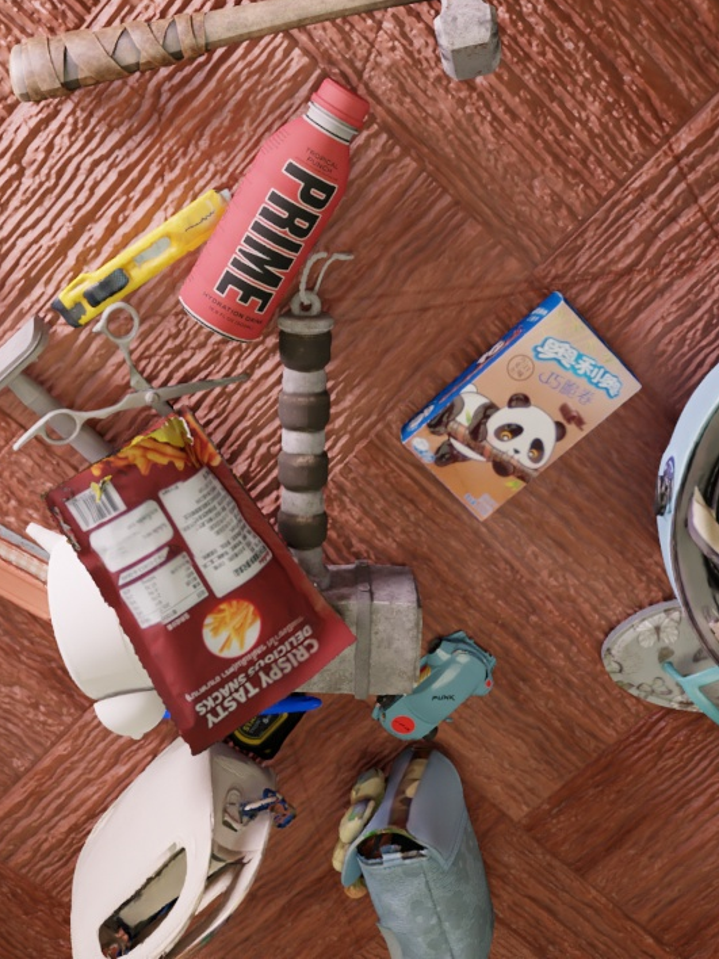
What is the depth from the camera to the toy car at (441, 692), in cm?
98.5
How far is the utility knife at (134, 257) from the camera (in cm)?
85.9
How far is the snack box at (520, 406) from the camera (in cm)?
88.6
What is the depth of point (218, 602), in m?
0.80
